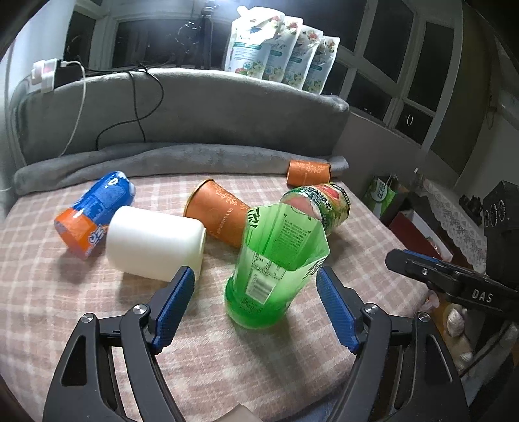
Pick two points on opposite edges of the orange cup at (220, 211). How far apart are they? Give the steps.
Real span ≈ 5.4 cm
Edge pixels: (207, 231), (233, 195)
Span in pixels = √((233 - 207)² + (231 - 195)²) = 44 px
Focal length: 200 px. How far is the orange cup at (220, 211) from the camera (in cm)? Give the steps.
Depth = focal length · real span / span in pixels = 200 · 5.4 / 44 = 24.5 cm
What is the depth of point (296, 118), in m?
0.415
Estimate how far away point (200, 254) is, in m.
0.178
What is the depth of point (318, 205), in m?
0.241
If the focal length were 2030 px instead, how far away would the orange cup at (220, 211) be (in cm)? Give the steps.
Depth = focal length · real span / span in pixels = 2030 · 5.4 / 44 = 249.1 cm
